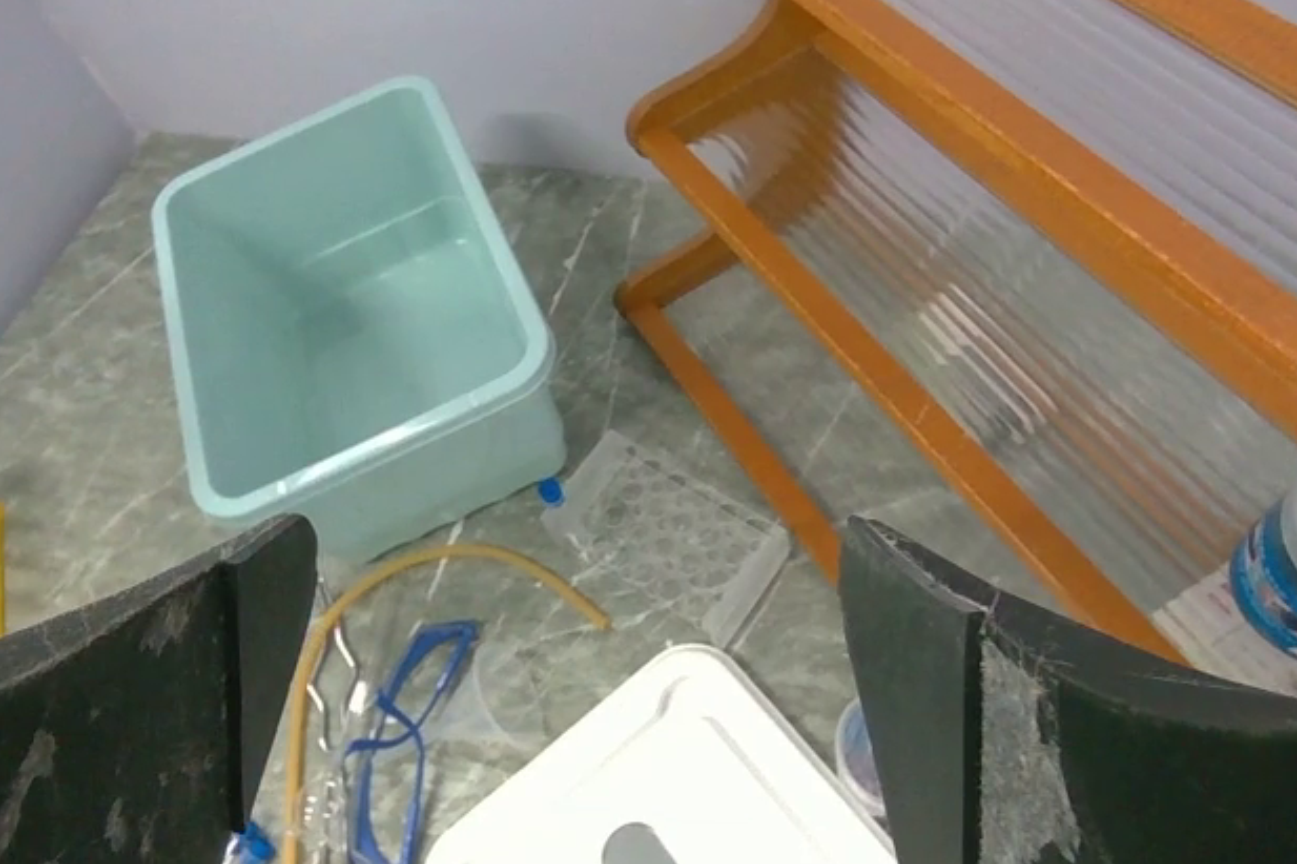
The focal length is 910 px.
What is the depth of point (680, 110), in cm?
53.3
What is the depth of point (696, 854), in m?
0.472
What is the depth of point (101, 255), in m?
0.835
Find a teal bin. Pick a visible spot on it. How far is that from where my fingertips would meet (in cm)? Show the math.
Where the fingertips would meet: at (574, 537), depth ≈ 14.9 cm
Teal bin: at (354, 320), depth ≈ 72.1 cm
Ahead = object depth - fingertip depth = 72.1 - 14.9 = 57.2 cm
Right of the fingertips ≈ -19.6 cm
Down from the fingertips ≈ -9.9 cm
Total distance = sqrt(ahead^2 + right^2 + down^2) = sqrt(57.2^2 + (-19.6)^2 + (-9.9)^2) = 61.3 cm
